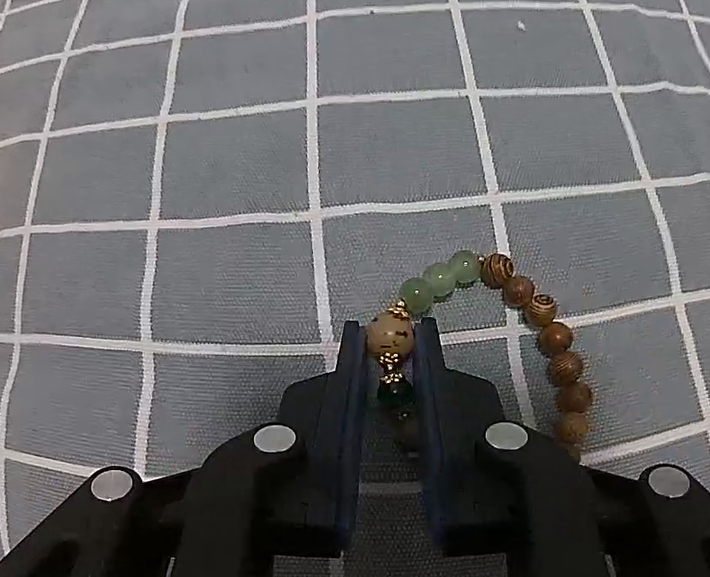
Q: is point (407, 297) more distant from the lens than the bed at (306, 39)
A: No
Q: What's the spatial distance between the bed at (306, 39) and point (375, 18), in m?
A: 0.025 metres
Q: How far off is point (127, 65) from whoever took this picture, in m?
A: 0.165 metres
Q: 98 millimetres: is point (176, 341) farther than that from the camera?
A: Yes
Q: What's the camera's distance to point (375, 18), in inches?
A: 6.4 inches
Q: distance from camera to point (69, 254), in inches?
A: 5.8 inches
